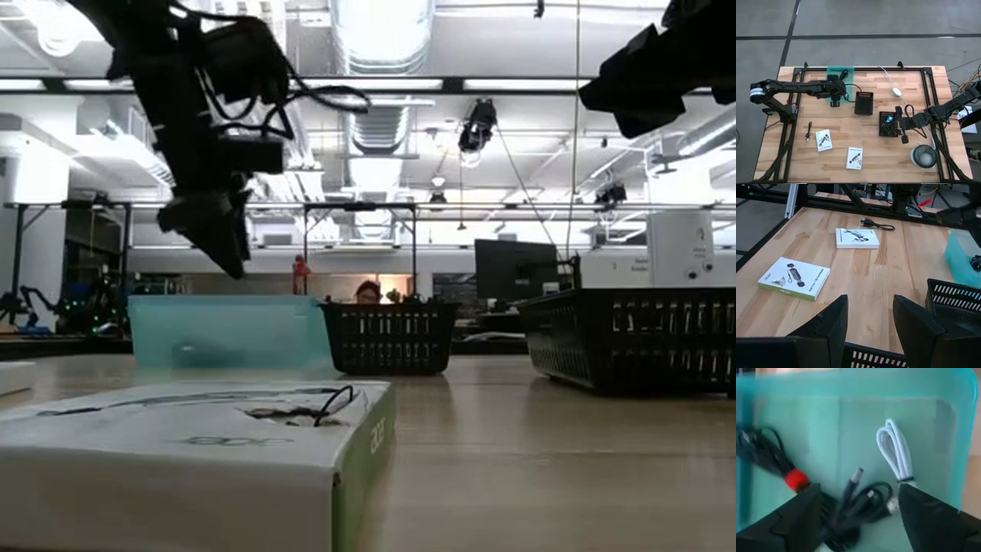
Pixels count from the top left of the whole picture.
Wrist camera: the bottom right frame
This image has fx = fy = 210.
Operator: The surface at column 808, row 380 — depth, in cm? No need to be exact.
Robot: around 22 centimetres
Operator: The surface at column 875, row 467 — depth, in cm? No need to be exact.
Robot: around 20 centimetres
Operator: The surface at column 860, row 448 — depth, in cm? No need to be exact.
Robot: around 21 centimetres
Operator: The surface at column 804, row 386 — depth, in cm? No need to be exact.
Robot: around 23 centimetres
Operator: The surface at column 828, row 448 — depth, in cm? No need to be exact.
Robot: around 22 centimetres
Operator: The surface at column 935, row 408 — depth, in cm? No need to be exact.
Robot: around 18 centimetres
